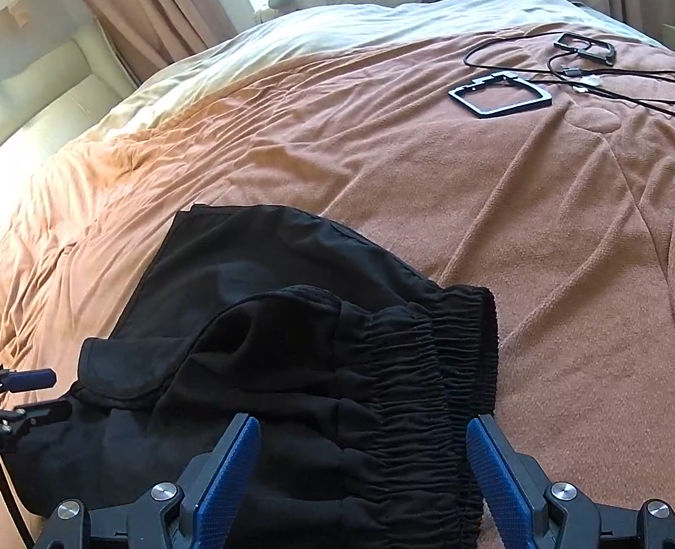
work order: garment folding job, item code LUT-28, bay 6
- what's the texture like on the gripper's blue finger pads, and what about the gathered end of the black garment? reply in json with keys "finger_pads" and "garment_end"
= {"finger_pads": "finely textured", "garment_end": "ruffled and scrunched"}
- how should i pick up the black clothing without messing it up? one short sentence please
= pinch a thick fold of the fabric gently and lift slowly so it doesn't bunch up or unfold.
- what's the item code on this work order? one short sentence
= the item code is LUT-28.
- How far away does point x=261, y=539 sit from the point where this was shot, in centimeters? Leave out the unit.
= 11.3
- How far away does the pants at x=321, y=399 sit from the point where this was shot, in centimeters? Leave out the unit.
= 14.8
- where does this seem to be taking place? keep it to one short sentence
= it looks like a bedroom, with things laid out on a bed.
